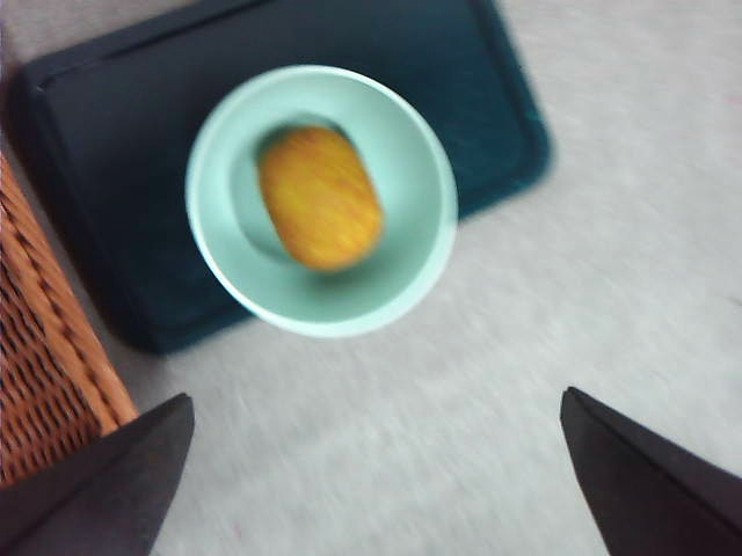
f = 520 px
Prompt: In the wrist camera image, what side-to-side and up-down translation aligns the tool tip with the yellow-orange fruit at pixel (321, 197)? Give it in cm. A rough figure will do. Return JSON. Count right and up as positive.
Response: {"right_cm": -3, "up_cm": 2}

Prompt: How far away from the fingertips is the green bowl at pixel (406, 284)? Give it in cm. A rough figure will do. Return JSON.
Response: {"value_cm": 14}

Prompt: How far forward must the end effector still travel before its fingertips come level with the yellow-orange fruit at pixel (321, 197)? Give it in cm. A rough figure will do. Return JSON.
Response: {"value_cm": 15}

